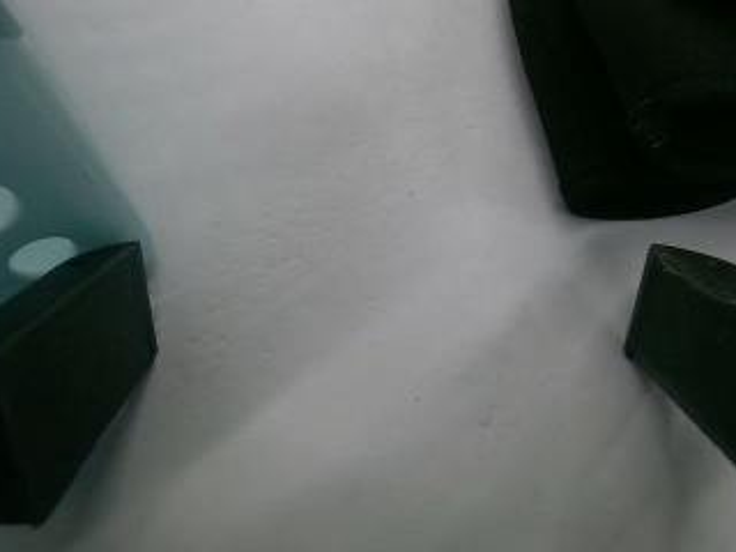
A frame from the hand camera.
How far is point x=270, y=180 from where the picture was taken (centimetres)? 11.1 centimetres
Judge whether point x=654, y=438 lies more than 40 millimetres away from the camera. Yes
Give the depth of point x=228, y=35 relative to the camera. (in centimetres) 12.8 centimetres
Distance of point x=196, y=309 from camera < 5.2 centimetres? No
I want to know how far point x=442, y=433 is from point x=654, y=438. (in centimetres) 3.9 centimetres
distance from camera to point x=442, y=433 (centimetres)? 9.0 centimetres
